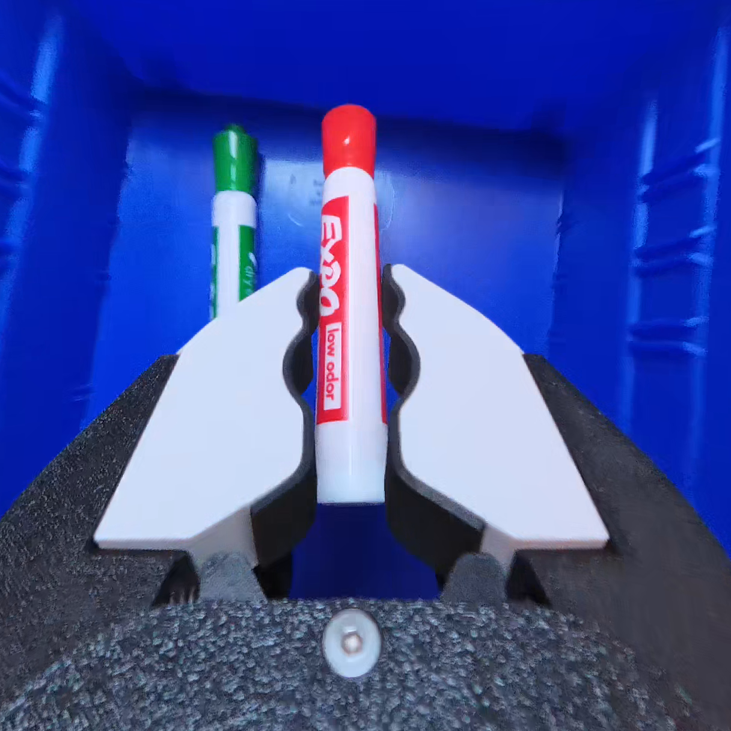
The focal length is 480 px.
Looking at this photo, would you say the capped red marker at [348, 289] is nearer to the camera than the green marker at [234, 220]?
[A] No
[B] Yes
[B]
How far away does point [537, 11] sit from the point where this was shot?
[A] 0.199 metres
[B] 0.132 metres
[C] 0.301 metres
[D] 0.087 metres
[B]
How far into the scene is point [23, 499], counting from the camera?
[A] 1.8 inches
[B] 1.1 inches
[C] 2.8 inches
[C]
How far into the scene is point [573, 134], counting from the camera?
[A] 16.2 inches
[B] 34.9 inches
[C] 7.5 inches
[C]
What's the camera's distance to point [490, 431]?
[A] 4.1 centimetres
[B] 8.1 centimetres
[B]
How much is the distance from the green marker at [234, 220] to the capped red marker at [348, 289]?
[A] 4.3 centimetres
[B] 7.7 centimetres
[B]
